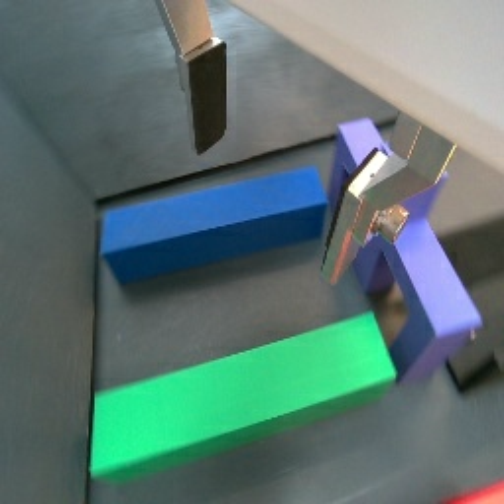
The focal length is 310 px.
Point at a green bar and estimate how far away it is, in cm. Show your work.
Position in the image: (182, 418)
Edges: (92, 442), (386, 355)
Apparent span = sqrt((386 - 92)**2 + (442 - 355)**2) = 307 px
Actual span ~ 19.8 cm
Distance from the camera = focal length * actual span / apparent span = 310 * 19.8 / 307 = 20.0 cm
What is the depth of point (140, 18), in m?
0.315
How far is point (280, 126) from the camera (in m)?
0.347
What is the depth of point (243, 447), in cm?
22.2
